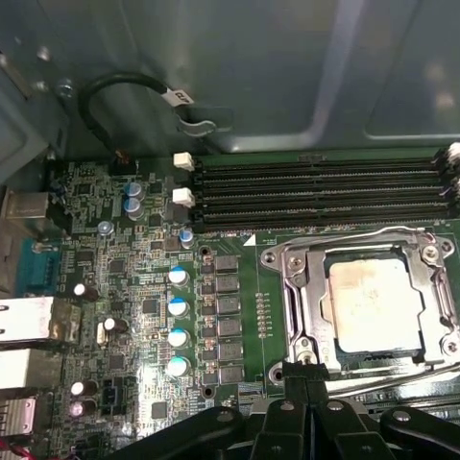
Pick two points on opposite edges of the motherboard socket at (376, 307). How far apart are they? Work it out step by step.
Actual size: about 8.4 cm
Edges: (285, 318), (451, 299)
Size in pixels = sqrt((451 - 285)^2 + (318 - 299)^2) = 167 px
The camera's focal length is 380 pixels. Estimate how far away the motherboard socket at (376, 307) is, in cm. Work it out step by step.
Depth = focal length * actual size / size in pixels = 380 * 8.4 / 167 = 19.1 cm
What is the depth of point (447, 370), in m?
0.18
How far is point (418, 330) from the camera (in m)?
0.18
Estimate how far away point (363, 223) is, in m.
0.21
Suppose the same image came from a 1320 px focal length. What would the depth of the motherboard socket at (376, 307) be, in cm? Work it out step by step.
Depth = focal length * actual size / size in pixels = 1320 * 8.4 / 167 = 66.4 cm
